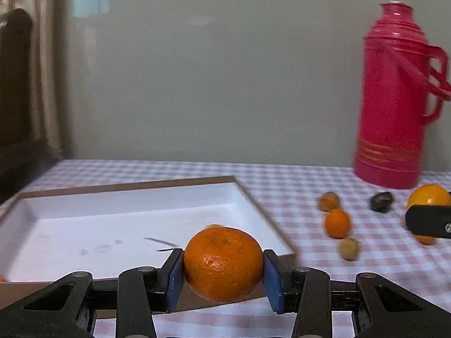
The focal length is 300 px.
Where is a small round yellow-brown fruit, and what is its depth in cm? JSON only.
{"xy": [349, 246], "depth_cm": 30.7}
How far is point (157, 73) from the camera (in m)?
0.62
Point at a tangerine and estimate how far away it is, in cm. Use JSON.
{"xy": [223, 258], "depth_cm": 13.0}
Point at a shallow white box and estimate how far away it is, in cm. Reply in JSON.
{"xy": [105, 232], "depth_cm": 35.9}
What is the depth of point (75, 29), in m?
0.59
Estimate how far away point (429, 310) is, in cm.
6.4
